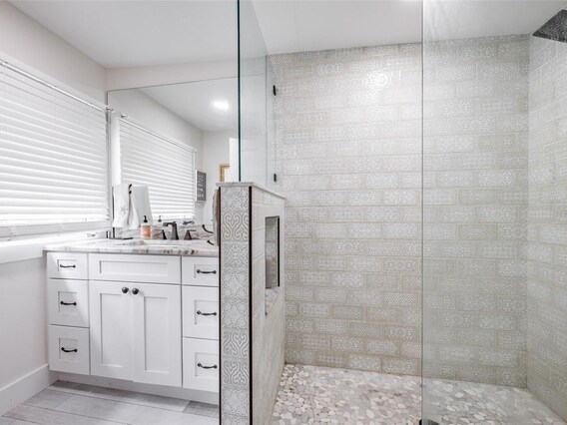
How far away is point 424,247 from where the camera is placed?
140 centimetres

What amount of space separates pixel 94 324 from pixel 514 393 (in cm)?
210

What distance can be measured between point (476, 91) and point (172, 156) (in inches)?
73.7

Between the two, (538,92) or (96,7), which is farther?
(96,7)

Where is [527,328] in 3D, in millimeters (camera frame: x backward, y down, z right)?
(-1243, 451, 945)

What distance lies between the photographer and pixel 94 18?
179 centimetres

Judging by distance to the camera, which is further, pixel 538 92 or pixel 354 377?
pixel 354 377

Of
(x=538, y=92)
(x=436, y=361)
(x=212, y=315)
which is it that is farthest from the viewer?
(x=212, y=315)

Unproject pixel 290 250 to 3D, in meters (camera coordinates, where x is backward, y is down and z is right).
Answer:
(-2.25, 0.28, 0.05)

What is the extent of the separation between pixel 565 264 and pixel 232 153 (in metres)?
1.78

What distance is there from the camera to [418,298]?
6.92 ft

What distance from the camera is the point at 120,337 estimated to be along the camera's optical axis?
1.77 meters

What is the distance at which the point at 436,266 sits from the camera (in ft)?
4.42

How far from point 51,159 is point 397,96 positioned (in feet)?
7.58

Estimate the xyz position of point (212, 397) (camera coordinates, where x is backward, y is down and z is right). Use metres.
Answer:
(-1.74, 1.05, -0.41)

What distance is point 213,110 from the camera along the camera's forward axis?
217cm

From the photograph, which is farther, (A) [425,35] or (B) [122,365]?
(B) [122,365]

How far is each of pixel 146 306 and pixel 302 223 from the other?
44.9 inches

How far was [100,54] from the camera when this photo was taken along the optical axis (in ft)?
7.05

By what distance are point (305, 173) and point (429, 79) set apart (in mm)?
1034

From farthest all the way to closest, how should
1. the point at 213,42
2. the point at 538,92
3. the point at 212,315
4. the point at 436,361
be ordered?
the point at 213,42 → the point at 212,315 → the point at 436,361 → the point at 538,92

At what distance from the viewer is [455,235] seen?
129 cm

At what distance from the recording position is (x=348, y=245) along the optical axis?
2.18 meters
